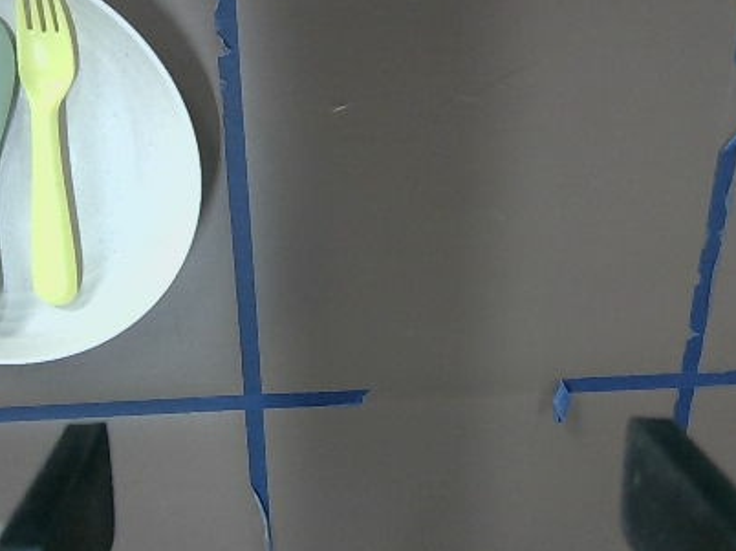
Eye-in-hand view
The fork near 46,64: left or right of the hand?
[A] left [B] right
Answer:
A
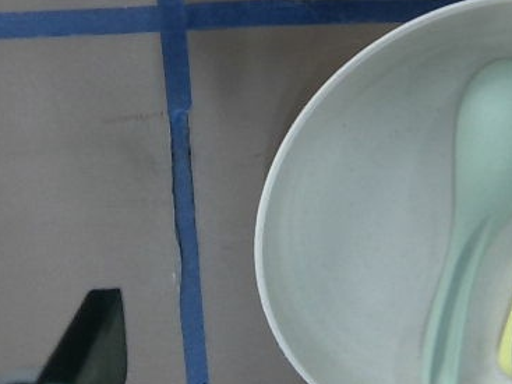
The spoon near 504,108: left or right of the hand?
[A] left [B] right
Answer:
B
